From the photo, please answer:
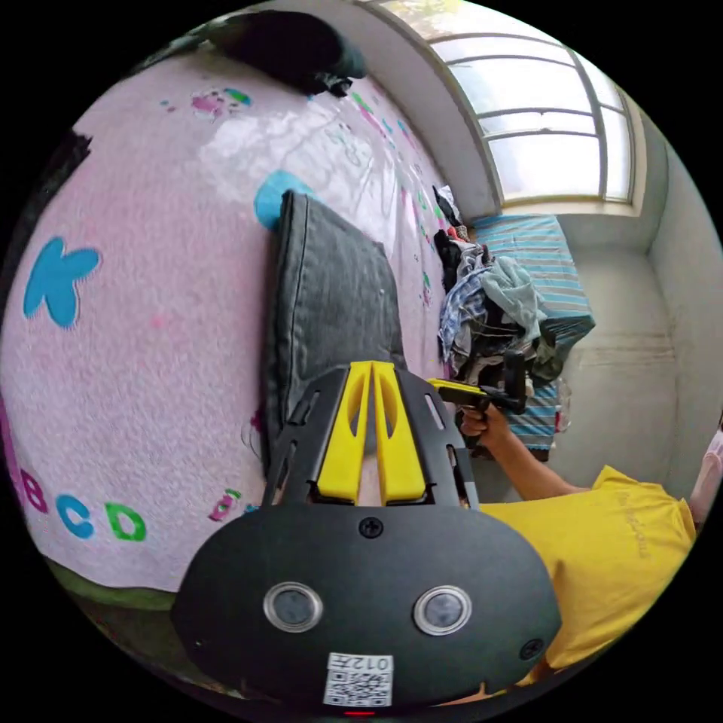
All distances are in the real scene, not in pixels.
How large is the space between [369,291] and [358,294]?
0.027 meters

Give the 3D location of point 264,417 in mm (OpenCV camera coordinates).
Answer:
(-109, 55, 212)

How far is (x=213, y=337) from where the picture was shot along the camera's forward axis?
170mm

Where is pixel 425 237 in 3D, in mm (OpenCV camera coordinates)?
(223, -480, 684)

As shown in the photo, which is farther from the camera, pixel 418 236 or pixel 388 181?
pixel 418 236

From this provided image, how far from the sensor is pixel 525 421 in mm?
1322

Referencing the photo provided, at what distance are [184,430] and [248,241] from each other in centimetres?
20.8

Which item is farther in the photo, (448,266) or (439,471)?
(448,266)

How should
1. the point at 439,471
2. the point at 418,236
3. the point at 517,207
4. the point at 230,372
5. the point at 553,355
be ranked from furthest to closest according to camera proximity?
1. the point at 517,207
2. the point at 553,355
3. the point at 418,236
4. the point at 230,372
5. the point at 439,471

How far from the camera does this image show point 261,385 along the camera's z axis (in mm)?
212

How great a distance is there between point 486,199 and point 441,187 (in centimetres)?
83.1

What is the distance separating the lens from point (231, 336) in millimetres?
186

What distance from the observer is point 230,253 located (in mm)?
179

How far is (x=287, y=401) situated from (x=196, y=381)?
0.089m

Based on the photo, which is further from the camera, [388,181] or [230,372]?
[388,181]

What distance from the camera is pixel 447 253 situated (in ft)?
2.749

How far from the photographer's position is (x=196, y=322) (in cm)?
15.7

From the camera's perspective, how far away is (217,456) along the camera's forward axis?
0.538 ft

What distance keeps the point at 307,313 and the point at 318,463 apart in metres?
0.176

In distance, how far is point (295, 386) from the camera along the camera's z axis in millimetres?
209

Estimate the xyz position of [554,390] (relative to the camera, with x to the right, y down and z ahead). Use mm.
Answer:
(1423, 177, 1197)

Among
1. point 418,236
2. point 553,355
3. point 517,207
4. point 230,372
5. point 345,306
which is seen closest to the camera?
point 230,372

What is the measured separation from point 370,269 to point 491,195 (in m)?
2.165
